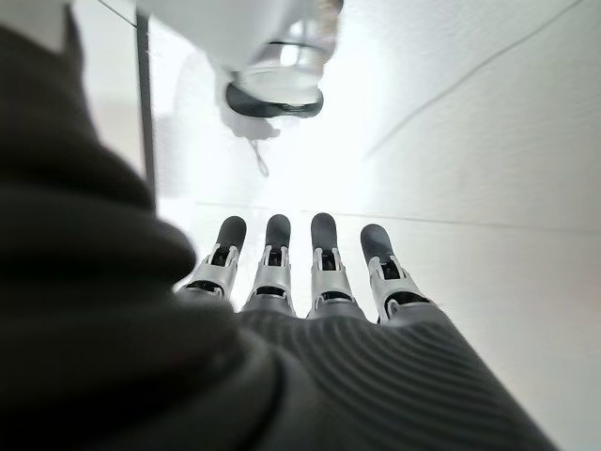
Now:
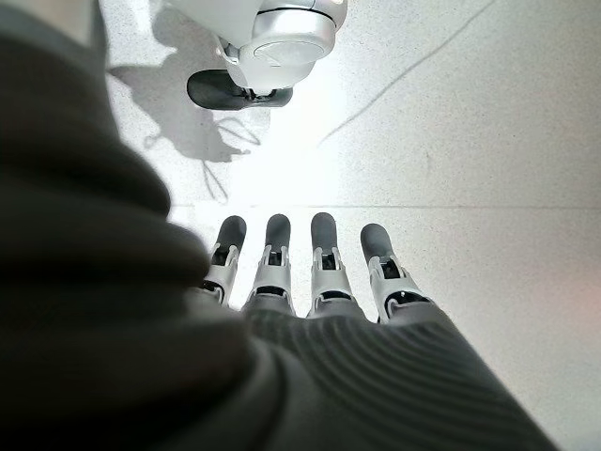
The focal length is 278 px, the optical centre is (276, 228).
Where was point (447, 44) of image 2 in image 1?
[495, 56]
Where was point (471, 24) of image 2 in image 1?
[524, 36]
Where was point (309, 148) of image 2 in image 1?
[338, 158]
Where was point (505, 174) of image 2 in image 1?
[544, 195]
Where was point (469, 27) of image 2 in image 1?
[521, 39]
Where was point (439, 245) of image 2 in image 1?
[463, 261]
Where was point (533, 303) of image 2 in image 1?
[557, 327]
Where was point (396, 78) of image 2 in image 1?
[436, 90]
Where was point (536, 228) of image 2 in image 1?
[571, 253]
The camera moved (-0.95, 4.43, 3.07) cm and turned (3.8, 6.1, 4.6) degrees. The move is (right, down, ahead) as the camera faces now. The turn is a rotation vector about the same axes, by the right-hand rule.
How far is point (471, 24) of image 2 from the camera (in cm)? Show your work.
Same point in image 1: (524, 36)
Lens distortion: too large to triangulate
Estimated depth ≈ 53.5 cm
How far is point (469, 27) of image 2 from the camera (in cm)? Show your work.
Same point in image 1: (521, 39)
Lens distortion: too large to triangulate
Estimated depth ≈ 53.6 cm
